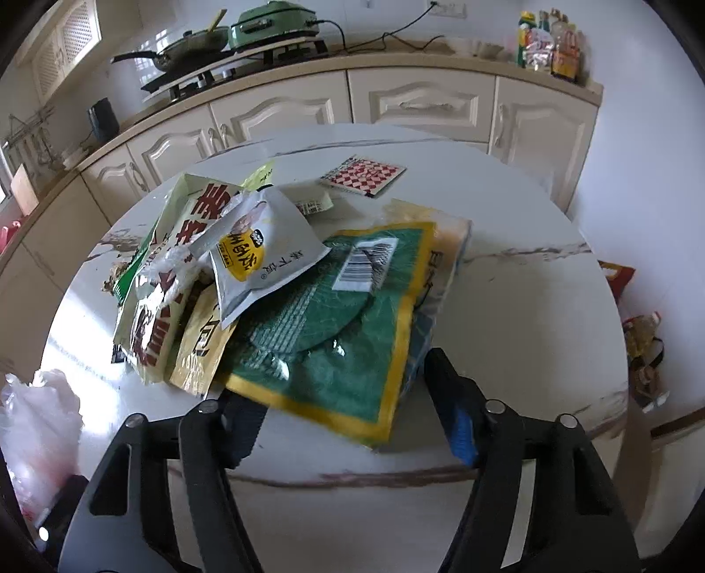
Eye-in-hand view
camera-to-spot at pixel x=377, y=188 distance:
225 mm
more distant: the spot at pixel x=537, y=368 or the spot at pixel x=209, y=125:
The spot at pixel x=209, y=125
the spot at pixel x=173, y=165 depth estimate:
740 mm
